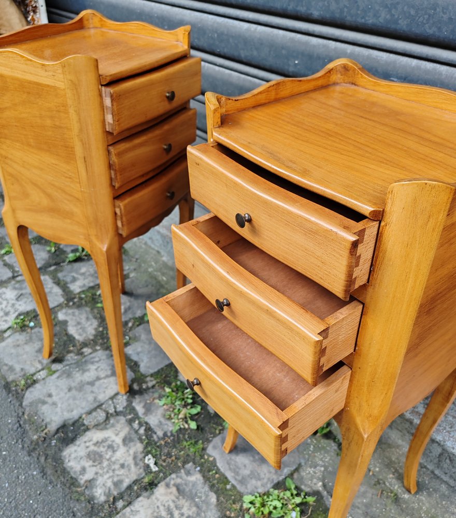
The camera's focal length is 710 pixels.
Give me the range from the camera to the tapered leg seen at x=112, y=306. I need it in metres. Just the number.
Answer:
1.21
